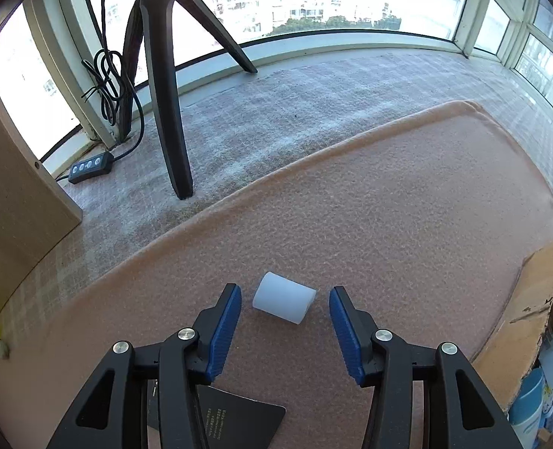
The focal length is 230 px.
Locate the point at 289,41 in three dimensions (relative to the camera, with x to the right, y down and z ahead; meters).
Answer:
(0.014, -0.243, 0.235)

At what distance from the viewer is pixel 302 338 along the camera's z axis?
0.106 m

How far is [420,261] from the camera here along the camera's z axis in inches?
4.71

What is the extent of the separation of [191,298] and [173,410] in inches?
3.07

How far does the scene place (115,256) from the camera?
0.132m

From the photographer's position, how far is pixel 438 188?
0.466 feet

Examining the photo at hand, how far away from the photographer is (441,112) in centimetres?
18.8

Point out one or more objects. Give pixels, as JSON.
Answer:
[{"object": "black card", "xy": [243, 429]}]

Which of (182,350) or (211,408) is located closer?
(182,350)

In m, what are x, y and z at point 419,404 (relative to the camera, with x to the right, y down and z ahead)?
(0.080, 0.102, 0.082)

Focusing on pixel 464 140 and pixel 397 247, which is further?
pixel 464 140

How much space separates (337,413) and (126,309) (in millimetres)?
135

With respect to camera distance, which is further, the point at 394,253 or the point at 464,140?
the point at 464,140

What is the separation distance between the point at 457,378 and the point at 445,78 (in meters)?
0.411

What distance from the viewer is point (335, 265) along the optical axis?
122 millimetres

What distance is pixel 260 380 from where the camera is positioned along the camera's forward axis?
0.097 m

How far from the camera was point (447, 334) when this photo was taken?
9.8 centimetres

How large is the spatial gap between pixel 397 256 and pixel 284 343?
0.081m
